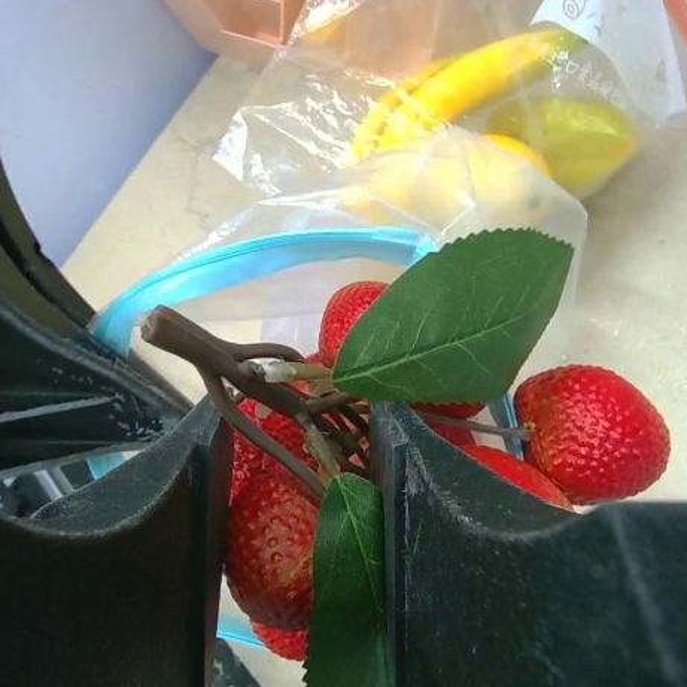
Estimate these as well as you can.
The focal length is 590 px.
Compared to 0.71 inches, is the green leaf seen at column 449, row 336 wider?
yes

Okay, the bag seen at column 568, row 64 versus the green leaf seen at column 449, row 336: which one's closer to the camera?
the green leaf

